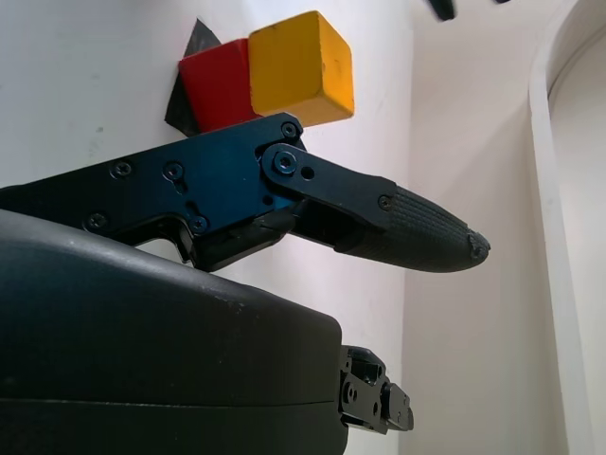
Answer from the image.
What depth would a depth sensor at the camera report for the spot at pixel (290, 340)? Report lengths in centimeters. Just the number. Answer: 7.8
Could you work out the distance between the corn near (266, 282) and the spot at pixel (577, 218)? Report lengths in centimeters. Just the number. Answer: Not found
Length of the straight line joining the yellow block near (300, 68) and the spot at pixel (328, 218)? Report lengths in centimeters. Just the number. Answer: 12.5
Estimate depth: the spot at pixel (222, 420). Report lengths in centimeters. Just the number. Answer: 6.5
